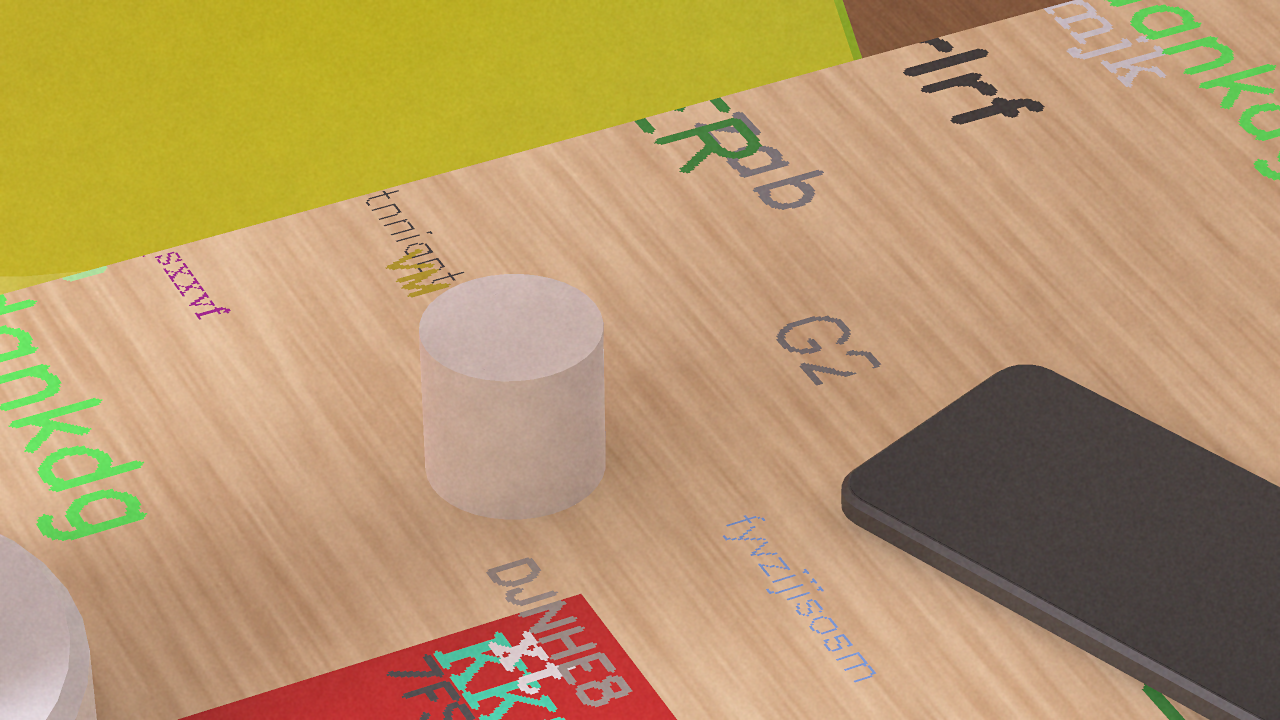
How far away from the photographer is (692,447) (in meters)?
1.164

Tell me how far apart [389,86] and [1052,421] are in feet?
3.481

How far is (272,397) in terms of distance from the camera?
1183 millimetres

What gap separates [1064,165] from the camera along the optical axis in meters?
1.265

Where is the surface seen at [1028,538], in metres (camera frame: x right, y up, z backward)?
(0.093, -0.043, -1.120)

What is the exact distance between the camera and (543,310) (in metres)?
1.141

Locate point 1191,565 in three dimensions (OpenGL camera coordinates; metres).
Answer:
(0.131, -0.049, -1.111)

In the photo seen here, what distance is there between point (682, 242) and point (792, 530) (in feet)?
0.413

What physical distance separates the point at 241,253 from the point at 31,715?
232 millimetres

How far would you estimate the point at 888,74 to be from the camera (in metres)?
1.302

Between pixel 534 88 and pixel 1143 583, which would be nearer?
pixel 1143 583

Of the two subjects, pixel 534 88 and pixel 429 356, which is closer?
pixel 429 356

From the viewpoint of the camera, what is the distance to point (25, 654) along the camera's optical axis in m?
1.047

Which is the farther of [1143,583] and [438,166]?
[438,166]

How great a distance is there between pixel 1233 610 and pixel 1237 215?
0.581 ft

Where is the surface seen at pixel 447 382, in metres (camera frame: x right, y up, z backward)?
(-0.046, -0.005, -1.125)

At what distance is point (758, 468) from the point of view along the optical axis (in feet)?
3.797

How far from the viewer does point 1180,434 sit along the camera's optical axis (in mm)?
1167

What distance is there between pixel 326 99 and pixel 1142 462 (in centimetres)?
107.8

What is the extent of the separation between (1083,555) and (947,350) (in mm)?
99

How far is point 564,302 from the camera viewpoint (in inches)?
45.01
